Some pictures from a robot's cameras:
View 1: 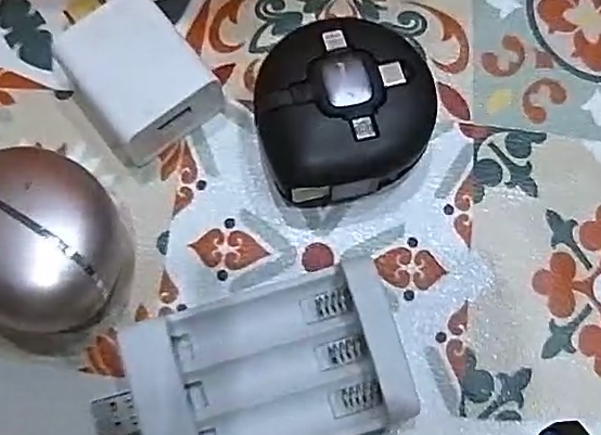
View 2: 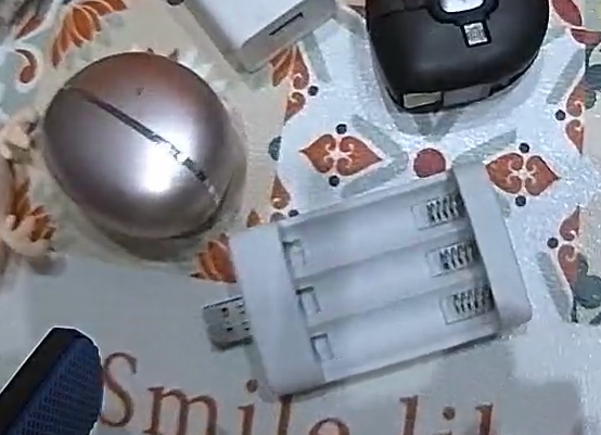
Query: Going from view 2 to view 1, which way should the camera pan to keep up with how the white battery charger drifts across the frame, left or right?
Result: left
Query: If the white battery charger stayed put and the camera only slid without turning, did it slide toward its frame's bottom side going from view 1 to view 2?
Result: yes
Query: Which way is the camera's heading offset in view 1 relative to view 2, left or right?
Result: right
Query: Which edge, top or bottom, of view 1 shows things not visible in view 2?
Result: top
